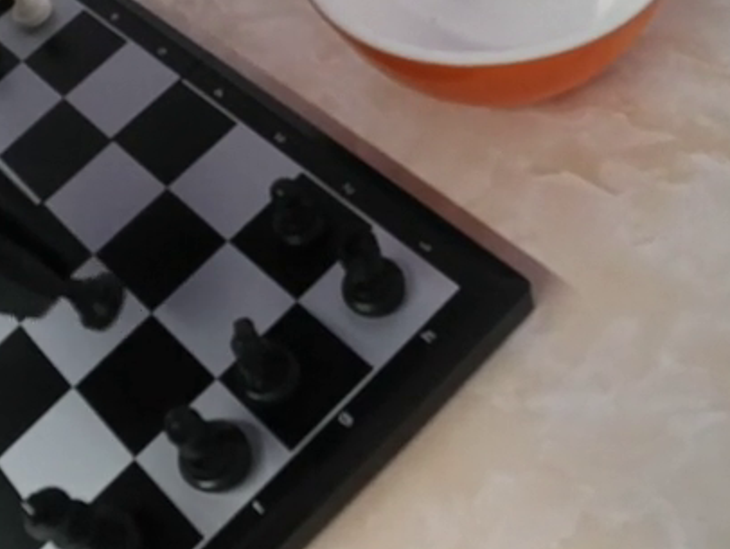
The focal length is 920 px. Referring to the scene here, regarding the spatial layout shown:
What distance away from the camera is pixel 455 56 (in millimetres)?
238

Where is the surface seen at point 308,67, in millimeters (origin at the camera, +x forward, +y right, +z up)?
(322, -20, 74)

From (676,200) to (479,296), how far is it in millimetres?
72

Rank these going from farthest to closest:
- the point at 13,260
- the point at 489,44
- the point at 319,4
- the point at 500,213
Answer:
1. the point at 489,44
2. the point at 500,213
3. the point at 319,4
4. the point at 13,260

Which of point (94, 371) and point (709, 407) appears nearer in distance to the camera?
point (709, 407)

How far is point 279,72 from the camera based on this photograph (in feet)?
1.062

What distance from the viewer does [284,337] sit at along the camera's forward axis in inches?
10.01

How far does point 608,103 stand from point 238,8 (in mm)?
146

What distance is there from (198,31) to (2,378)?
0.154 m

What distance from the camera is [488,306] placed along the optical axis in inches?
9.73

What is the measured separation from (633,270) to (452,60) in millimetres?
81

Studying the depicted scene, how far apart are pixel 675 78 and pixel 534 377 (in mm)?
114

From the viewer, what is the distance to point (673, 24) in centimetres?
30.1

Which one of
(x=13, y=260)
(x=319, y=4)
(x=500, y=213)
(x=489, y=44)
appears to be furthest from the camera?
(x=489, y=44)

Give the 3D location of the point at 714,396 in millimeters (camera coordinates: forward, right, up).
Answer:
(240, 95, -33)

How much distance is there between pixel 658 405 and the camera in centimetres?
24.2

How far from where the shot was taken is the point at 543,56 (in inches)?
9.25

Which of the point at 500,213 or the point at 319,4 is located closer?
the point at 319,4

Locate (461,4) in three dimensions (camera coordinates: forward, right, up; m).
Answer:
(0.312, 0.034, 0.093)

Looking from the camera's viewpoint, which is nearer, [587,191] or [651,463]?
[651,463]

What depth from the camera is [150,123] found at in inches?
11.91

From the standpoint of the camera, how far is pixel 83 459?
247mm

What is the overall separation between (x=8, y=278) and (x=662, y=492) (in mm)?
173
